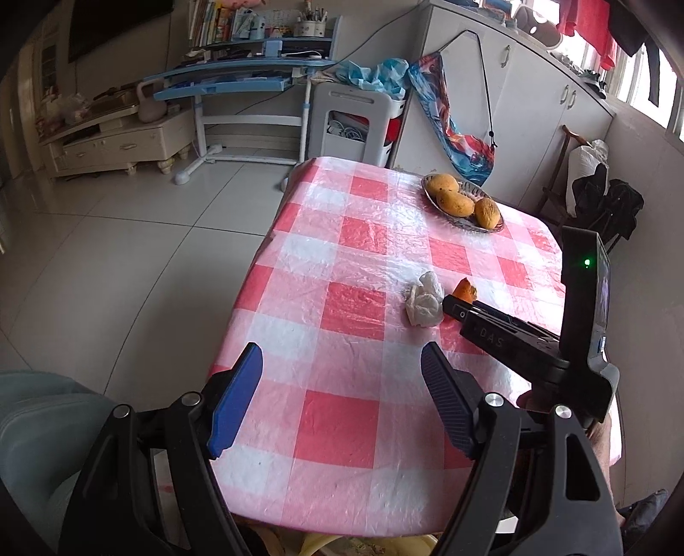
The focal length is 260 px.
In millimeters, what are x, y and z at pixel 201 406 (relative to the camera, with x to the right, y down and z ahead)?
(-45, 42, 70)

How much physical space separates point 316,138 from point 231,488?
1268mm

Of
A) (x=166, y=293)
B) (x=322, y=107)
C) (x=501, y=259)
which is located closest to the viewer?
(x=501, y=259)

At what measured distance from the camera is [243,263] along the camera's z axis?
806mm

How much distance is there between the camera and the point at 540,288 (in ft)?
0.987

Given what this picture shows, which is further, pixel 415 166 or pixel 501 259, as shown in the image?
pixel 415 166

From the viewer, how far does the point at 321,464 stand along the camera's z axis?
145 mm

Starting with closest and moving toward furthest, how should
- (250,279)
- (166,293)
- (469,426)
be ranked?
(469,426) < (250,279) < (166,293)

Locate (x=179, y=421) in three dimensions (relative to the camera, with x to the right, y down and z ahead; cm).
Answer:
(-4.9, 4.3, 6.0)

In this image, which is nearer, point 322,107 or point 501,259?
point 501,259

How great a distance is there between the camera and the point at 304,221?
303mm

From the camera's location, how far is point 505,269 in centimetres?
31.3

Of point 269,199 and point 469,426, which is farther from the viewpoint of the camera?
point 269,199

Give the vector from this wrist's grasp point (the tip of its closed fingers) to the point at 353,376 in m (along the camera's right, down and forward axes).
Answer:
(0.011, 0.041, 0.064)

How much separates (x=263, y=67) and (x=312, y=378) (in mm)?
1043

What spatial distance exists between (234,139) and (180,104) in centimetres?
41.5

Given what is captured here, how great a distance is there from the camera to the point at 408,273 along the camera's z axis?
27.8cm

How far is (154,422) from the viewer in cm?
6.2

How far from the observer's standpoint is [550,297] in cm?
29.3

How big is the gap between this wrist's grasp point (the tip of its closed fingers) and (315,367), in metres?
0.074

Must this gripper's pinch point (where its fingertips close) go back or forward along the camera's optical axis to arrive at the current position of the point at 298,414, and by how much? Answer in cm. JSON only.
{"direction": "forward", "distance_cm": 3.7}

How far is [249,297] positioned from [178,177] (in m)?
1.200

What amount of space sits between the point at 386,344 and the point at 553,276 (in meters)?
0.329

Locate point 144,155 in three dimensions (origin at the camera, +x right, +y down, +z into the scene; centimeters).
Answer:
(-104.7, -65.6, 100.4)

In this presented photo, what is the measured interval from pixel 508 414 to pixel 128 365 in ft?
2.612

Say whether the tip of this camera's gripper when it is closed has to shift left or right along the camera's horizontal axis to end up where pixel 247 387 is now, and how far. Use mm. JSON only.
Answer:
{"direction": "left", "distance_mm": 38}

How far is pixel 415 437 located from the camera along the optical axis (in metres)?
0.166
